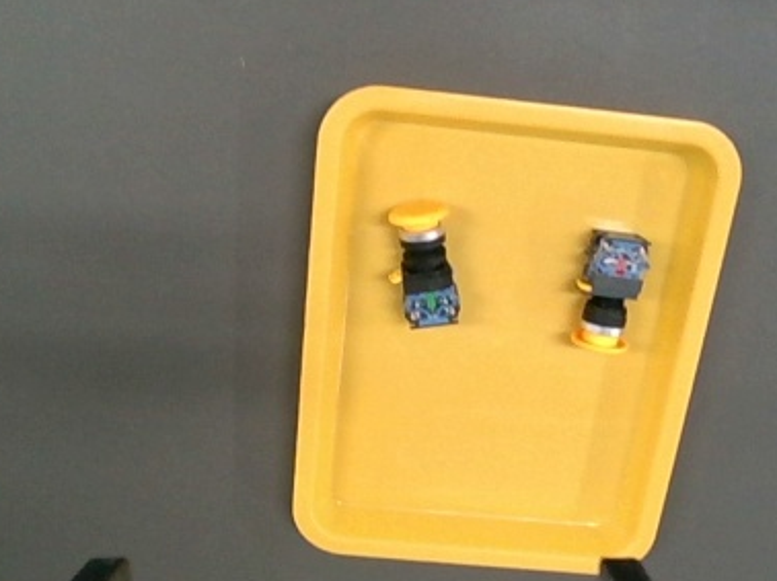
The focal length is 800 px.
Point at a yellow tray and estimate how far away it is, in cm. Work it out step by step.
Pixel: (471, 442)
Opposite edges: (306, 313), (698, 356)
Apparent size = sqrt((698 - 306)^2 + (356 - 313)^2) = 394 px
Physical size: about 26.5 cm
Depth = focal length * physical size / apparent size = 800 * 26.5 / 394 = 53.8 cm
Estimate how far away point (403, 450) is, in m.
0.586
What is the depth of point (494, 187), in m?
0.525
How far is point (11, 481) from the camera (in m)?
0.594
